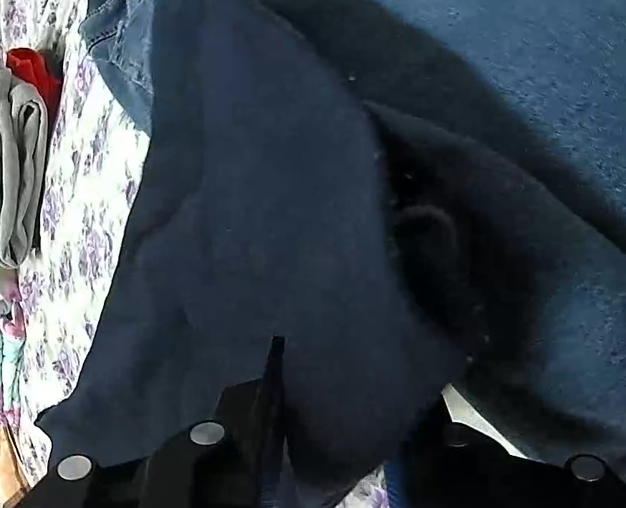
Prompt: I'm trying to figure out if the navy pants near (256, 198) or the blue jeans near (617, 41) is closer to the camera. Which?
a: the navy pants
b: the blue jeans
Response: b

Prompt: I'd like the distance from the camera to the spot at (513, 242).
a: 90 mm
b: 45 mm
Response: a

Prompt: Next: depth of the spot at (453, 70) minus depth of the spot at (178, 485).
a: 42 mm
b: 71 mm
c: 118 mm
Response: a

Prompt: In terms of distance to the camera, which is greater: the spot at (122, 119) or the spot at (328, 167)?
a: the spot at (122, 119)
b: the spot at (328, 167)
Response: a

